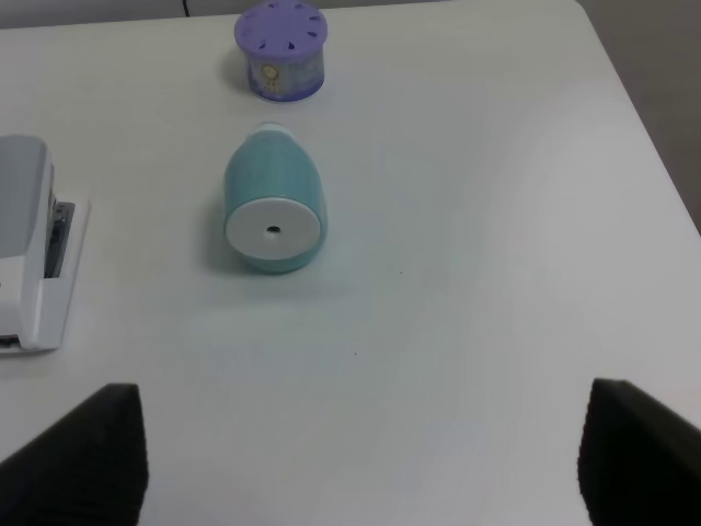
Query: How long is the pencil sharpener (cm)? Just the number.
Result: 10.0
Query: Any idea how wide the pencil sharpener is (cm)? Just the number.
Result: 6.1
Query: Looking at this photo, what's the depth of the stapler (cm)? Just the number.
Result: 39.4
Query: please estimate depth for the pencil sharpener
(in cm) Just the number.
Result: 39.4
